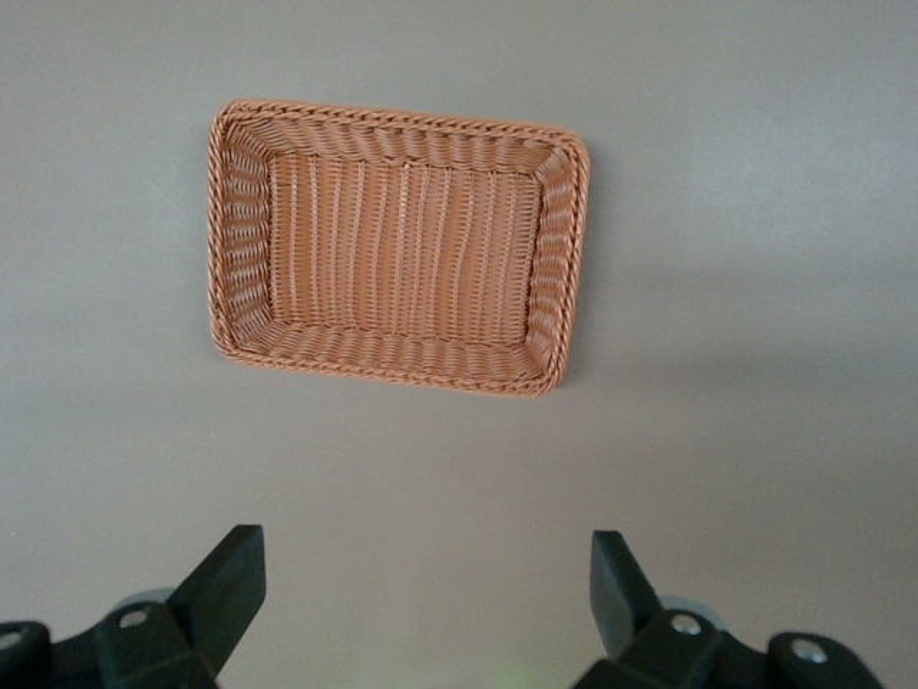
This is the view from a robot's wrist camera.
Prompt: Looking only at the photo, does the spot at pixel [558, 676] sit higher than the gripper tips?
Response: No

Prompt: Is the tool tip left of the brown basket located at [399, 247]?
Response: No

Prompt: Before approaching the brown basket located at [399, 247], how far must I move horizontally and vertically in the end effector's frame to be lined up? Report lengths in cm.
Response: 5.6 cm to the left, 13.1 cm up

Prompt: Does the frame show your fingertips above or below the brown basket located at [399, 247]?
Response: Below

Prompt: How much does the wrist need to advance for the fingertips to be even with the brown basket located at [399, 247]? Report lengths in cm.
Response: 41.6 cm

